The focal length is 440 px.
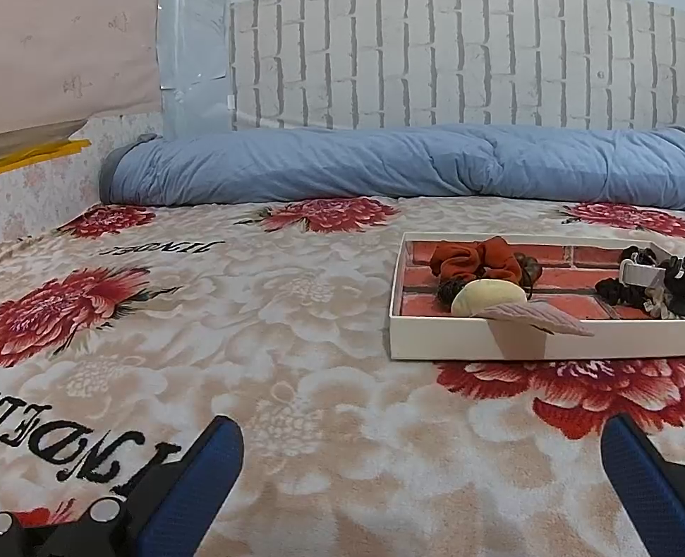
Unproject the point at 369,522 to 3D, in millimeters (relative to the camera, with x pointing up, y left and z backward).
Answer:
(-114, -9, -182)

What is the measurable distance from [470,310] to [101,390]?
0.292 m

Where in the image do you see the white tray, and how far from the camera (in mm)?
[568, 342], 284 mm

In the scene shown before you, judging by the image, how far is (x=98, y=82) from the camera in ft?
3.265

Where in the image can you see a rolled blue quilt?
(470,162)

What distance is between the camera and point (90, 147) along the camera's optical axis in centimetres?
100.5

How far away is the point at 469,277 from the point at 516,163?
22.83 inches

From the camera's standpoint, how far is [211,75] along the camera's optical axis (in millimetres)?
1314

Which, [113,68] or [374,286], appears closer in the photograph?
[374,286]

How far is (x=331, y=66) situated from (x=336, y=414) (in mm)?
1237

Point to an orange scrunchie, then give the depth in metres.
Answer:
[473, 261], 0.386 metres

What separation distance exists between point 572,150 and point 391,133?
1.347 feet

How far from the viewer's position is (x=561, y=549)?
0.484ft

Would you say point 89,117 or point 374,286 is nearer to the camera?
point 374,286

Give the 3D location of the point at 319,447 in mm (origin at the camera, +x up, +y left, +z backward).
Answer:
(-95, 16, -236)

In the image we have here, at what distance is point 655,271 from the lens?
1.116ft

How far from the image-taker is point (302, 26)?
4.002 feet

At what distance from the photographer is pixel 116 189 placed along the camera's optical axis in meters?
1.048

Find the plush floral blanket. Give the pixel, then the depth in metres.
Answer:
(350, 519), 0.185 metres

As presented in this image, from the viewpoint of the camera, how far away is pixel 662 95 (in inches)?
40.75

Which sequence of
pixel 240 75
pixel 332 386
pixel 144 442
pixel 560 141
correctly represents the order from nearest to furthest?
1. pixel 144 442
2. pixel 332 386
3. pixel 560 141
4. pixel 240 75
